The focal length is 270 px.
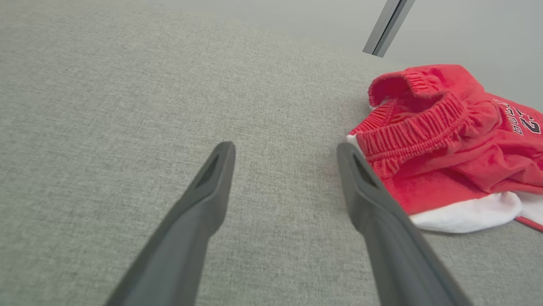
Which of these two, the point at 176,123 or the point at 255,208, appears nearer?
the point at 255,208

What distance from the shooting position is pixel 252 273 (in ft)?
0.473

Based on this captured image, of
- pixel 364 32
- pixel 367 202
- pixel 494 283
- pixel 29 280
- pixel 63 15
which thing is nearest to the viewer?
pixel 367 202

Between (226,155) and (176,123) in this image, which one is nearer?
(226,155)

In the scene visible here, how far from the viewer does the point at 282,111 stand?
23.1 centimetres

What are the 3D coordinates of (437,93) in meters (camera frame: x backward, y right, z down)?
(-0.193, 0.126, -0.045)

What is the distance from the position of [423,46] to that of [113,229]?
78.5 centimetres

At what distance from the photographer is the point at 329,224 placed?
0.169 metres

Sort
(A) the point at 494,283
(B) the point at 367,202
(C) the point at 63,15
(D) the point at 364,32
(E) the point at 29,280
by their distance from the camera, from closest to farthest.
(B) the point at 367,202 < (E) the point at 29,280 < (A) the point at 494,283 < (C) the point at 63,15 < (D) the point at 364,32

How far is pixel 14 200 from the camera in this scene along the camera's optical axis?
0.472 ft

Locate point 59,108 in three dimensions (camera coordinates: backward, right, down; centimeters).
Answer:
(-18.7, -13.9, -3.0)

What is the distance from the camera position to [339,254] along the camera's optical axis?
0.158 metres

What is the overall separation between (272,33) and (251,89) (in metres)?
0.152

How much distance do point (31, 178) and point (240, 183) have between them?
110 millimetres

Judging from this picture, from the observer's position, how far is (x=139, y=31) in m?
0.279

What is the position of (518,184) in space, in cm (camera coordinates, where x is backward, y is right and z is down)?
(-20.1, 19.9, 2.6)

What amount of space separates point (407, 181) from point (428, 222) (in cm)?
3.7

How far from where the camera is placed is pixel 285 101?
0.797ft

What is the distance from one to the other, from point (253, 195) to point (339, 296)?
0.238ft

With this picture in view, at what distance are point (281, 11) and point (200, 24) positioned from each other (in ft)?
1.265

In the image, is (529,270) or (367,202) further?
(529,270)

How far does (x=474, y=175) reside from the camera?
200 millimetres

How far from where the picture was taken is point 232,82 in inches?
9.68
